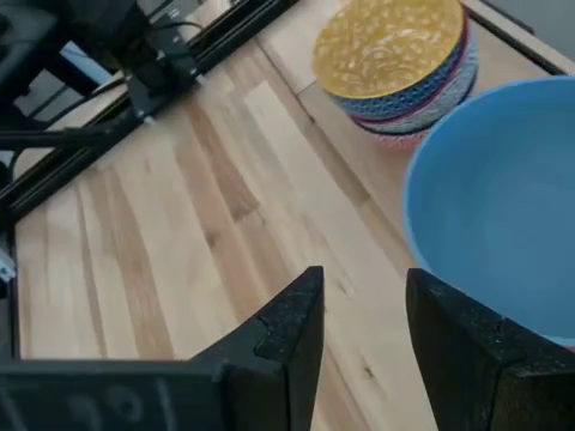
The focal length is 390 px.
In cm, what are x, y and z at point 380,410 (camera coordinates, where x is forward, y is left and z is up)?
(33.3, -8.2, -17.1)

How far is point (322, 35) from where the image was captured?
0.31 metres

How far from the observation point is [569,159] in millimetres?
224

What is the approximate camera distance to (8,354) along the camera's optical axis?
58.8 cm

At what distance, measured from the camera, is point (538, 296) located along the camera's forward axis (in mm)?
213

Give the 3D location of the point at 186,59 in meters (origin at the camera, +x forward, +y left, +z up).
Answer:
(0.641, 0.158, 0.248)

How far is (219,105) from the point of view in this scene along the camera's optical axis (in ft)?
1.98

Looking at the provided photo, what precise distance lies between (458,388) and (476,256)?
191 mm

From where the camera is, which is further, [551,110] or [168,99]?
[168,99]

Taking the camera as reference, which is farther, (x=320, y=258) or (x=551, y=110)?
(x=320, y=258)

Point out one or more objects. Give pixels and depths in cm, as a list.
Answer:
- table (182, 228): 53.4 cm
- blue bowl (554, 210): 23.0 cm

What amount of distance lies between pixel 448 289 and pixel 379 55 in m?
0.25

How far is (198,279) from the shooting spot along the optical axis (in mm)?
487

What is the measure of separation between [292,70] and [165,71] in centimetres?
21.4

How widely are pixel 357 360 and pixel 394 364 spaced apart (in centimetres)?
3.5

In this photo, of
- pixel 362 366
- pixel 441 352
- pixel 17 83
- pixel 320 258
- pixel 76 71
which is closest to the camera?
pixel 441 352

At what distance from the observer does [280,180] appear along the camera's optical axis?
0.49 meters

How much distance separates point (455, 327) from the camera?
71mm
